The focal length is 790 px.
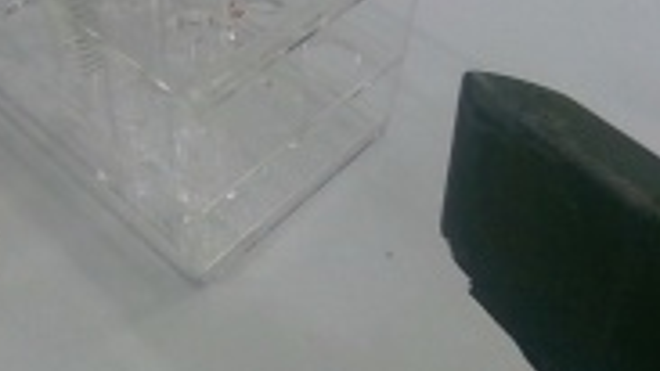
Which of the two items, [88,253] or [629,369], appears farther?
[88,253]

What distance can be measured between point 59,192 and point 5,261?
0.088ft

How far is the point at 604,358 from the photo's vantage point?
0.083 m

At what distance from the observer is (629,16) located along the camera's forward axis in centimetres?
29.4

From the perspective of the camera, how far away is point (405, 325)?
0.211 m

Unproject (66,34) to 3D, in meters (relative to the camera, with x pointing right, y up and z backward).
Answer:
(-0.064, 0.037, -0.182)

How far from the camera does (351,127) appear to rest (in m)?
0.246

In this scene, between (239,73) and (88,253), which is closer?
(239,73)

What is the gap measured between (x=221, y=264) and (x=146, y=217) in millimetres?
26

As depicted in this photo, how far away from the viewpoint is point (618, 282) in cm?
8.0

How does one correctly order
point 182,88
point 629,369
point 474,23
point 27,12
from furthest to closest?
point 474,23, point 27,12, point 182,88, point 629,369

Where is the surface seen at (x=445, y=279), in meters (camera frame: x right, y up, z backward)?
(0.029, -0.025, -0.221)

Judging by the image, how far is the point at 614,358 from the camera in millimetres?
83

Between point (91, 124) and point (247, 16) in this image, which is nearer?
point (247, 16)

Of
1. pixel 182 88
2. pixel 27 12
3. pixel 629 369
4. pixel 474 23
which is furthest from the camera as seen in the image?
pixel 474 23

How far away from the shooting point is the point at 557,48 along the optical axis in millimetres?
281

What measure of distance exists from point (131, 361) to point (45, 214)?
53 mm

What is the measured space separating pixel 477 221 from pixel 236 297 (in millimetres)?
126

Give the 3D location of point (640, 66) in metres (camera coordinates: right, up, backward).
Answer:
(0.097, 0.039, -0.279)

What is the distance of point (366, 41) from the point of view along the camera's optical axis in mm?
272

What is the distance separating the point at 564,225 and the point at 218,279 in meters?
0.139

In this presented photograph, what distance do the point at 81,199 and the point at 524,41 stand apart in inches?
6.22

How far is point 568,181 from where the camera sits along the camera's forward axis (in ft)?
0.280
